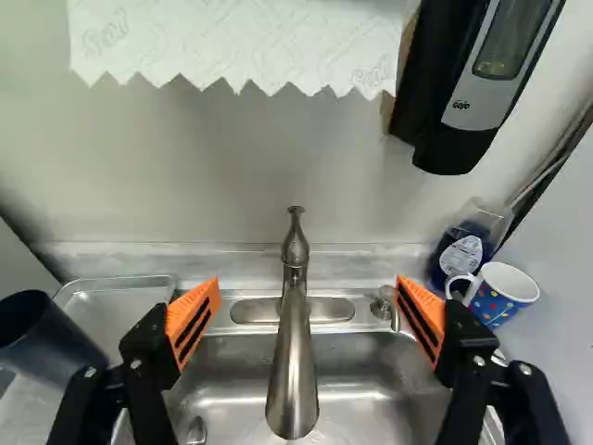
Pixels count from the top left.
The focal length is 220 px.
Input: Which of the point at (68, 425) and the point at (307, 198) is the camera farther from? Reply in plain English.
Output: Depth comparison of the point at (68, 425) and the point at (307, 198): the farther is the point at (307, 198).
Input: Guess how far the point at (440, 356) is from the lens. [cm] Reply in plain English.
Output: The depth of the point at (440, 356) is 11.8 cm.
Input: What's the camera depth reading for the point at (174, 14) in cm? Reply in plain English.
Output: The point at (174, 14) appears at a camera distance of 12.6 cm.
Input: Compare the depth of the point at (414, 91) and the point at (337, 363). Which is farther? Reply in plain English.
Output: In terms of distance to the camera, between the point at (414, 91) and the point at (337, 363) the larger belongs to the point at (337, 363).
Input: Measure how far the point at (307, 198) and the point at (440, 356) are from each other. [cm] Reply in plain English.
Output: distance from the point at (307, 198) to the point at (440, 356) is roughly 34.4 cm
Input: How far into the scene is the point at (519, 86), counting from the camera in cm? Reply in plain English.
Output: As far as I can tell, the point at (519, 86) is 24.3 cm from the camera.
